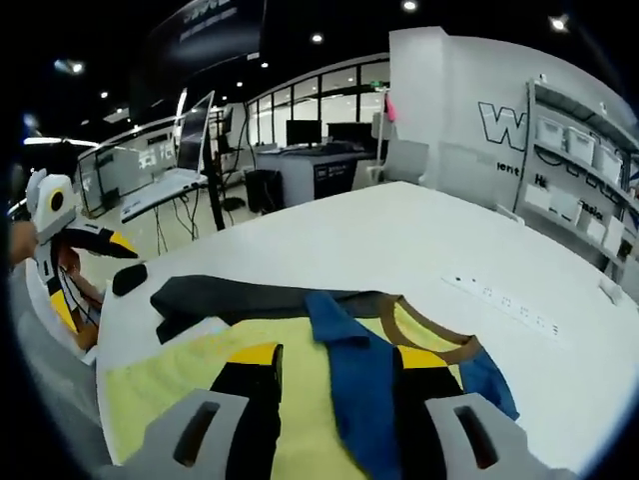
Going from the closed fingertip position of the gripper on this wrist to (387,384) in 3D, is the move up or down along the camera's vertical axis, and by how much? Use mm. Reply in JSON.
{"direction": "down", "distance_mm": 79}

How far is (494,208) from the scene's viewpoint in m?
1.055

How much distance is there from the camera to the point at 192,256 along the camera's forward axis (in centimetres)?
38.0

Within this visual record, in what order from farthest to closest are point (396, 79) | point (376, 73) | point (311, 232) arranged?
point (376, 73) > point (396, 79) > point (311, 232)

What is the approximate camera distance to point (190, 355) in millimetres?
189

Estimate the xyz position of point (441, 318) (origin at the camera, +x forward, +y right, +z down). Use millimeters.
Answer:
(252, 151, 94)

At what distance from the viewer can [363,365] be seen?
192mm

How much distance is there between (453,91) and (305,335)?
2.752 metres

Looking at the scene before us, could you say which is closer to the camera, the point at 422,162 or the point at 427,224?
the point at 427,224

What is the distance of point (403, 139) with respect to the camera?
2104 mm

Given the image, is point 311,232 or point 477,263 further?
point 311,232

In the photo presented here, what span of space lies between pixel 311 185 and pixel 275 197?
56.7cm

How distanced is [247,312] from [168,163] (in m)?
6.529

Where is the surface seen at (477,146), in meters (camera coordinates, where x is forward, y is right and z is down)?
(1.729, 1.624, -1.153)

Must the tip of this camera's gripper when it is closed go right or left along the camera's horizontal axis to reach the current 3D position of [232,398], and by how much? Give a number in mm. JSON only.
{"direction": "left", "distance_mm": 45}

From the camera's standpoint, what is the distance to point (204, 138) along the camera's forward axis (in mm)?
409

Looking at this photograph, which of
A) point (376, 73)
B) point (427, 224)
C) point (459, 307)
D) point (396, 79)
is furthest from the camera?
point (376, 73)

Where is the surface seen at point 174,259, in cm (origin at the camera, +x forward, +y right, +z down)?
(36.7, -34.4, 2.1)

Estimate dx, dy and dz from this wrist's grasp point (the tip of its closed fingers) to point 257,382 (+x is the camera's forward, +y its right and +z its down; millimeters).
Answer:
(-62, -40, -5)

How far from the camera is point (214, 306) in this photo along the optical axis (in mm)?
259

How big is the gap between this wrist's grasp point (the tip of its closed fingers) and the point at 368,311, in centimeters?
14.5

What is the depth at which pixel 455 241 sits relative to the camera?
442mm

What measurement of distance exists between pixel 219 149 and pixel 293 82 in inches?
118.66

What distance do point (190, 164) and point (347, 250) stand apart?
0.517 meters

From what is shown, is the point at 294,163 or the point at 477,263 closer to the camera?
the point at 477,263

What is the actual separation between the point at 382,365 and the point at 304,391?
8.5cm

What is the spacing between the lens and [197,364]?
180 millimetres
